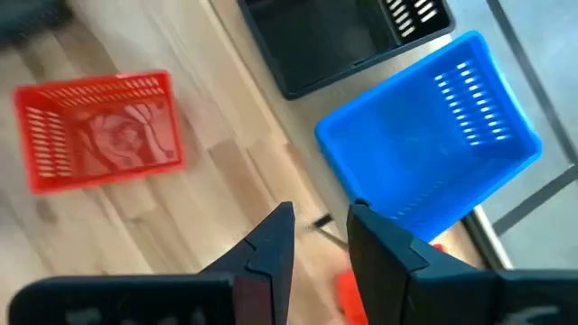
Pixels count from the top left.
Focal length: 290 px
Input: Would moving the gripper 7 centimeters in its pointing direction leave it still before the blue basket at <432, 167>?
Output: Yes
Input: What's the sideways correction so the jaws line up with the blue basket at <432, 167>? (in centimeters)
Output: Right by 12.2 centimeters
